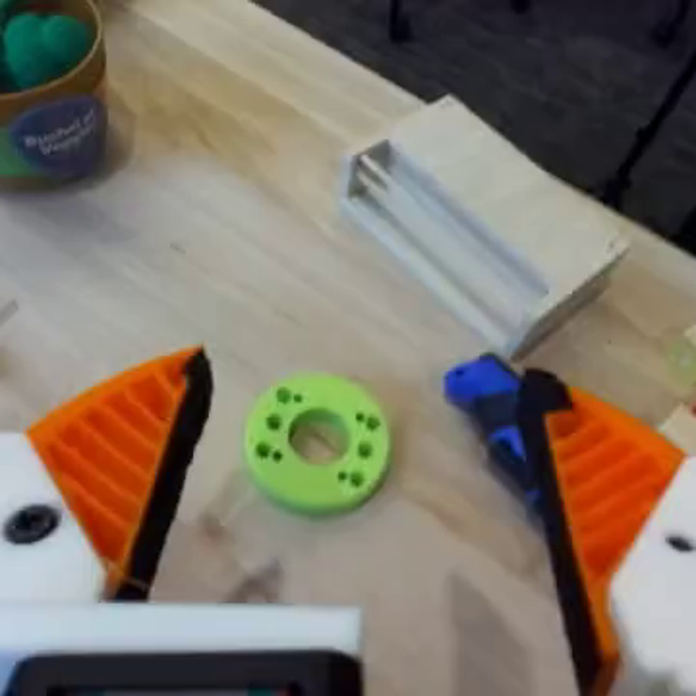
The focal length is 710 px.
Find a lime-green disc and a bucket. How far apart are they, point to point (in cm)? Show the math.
Lime-green disc: at (316, 403), depth ≈ 43.5 cm
Bucket: at (20, 138), depth ≈ 45.4 cm
Gap in the image plane ≈ 25.5 cm
Depth gap = 45.4 - 43.5 = 1.9 cm
Total distance = sqrt(gap in the image plane^2 + depth gap^2) = sqrt(25.5^2 + 1.9^2) = 25.6 cm
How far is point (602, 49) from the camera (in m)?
2.174
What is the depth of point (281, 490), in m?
0.404
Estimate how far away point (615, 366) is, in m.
0.502
